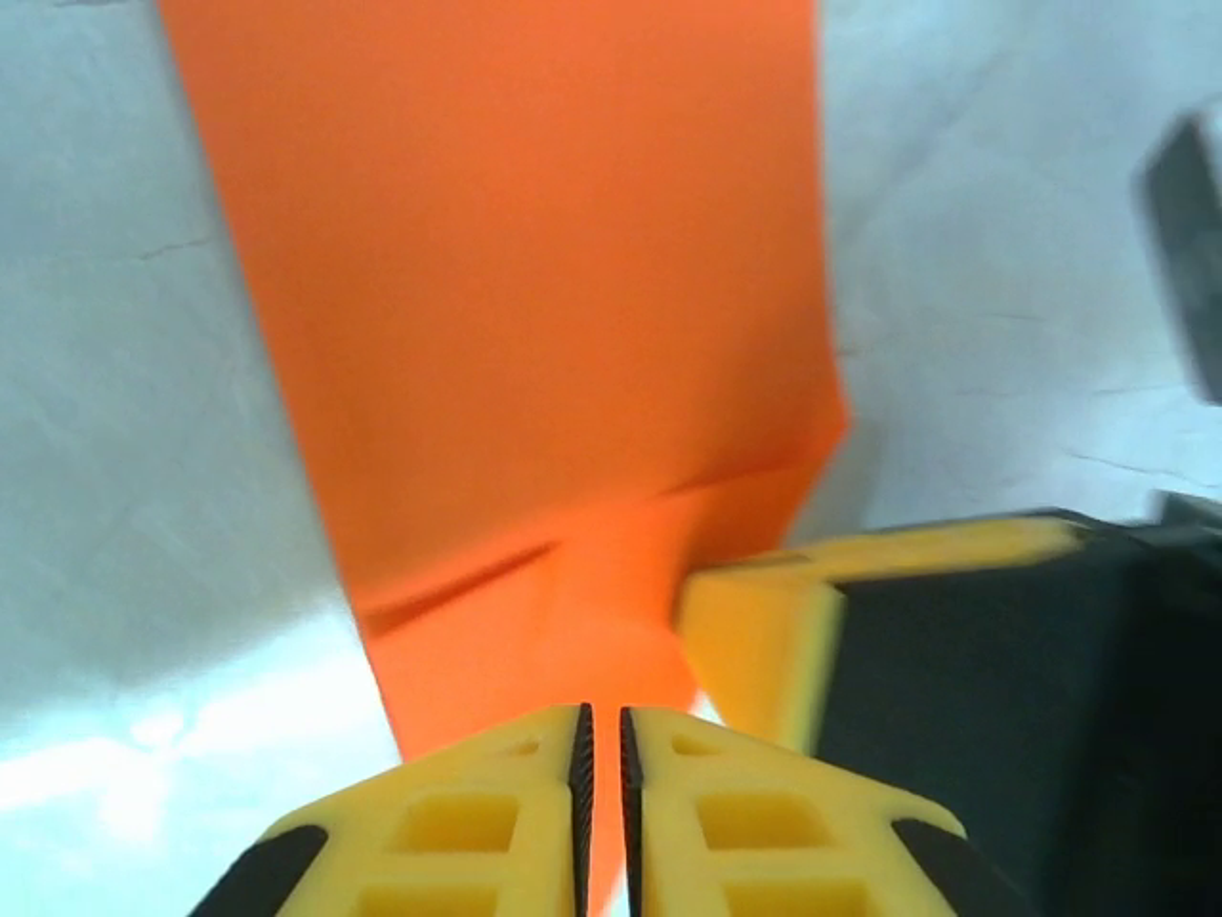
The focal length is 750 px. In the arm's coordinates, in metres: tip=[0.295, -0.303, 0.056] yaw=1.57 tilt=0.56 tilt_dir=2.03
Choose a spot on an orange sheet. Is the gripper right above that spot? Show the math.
Orange sheet: at (524, 220)
Spot straight below the gripper: (493, 629)
Offset right in the picture ≈ 0.007 m
Offset up in the picture ≈ 0.065 m
Picture right, in the arm's axes = (cos(yaw), sin(yaw)) = (cos(1.57), sin(1.57)) = (0.001, 1.000)
Picture up, in the arm's axes = (-sin(yaw), cos(yaw)) = (-1.000, 0.001)
Move = offset right · picture right + offset up · picture up = 0.007 · (0.001, 1.000) + 0.065 · (-1.000, 0.001) = (-0.065, 0.007) m
New position = tip + move = (0.295, -0.303) + (-0.065, 0.007) = (0.230, -0.296) m
Length of the move = √((-0.065)² + 0.007²) = 0.065 m
Lined up (within 0.02 m)? 0.065 ≥ 0.02, so no
